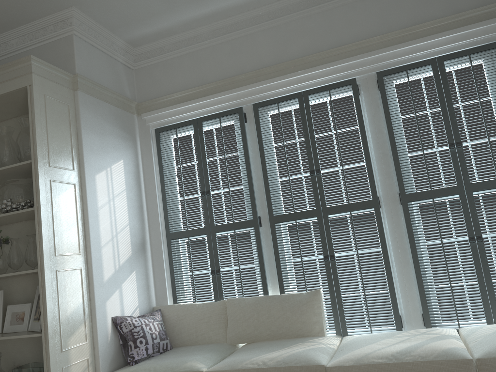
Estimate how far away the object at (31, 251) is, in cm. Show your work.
Opposite edges: (30, 234), (32, 268)
Actual span ~ 24.0 cm
Apparent span = sqrt((32 - 30)**2 + (268 - 234)**2) = 34 px
Focal length ~ 430 px
Distance = focal length * actual span / apparent span = 430 * 24.0 / 34 = 303.5 cm
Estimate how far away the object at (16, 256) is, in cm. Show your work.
Opposite edges: (12, 238), (16, 271)
Actual span ~ 24.5 cm
Apparent span = sqrt((16 - 12)**2 + (271 - 238)**2) = 33 px
Distance = focal length * actual span / apparent span = 430 * 24.5 / 33 = 319.2 cm
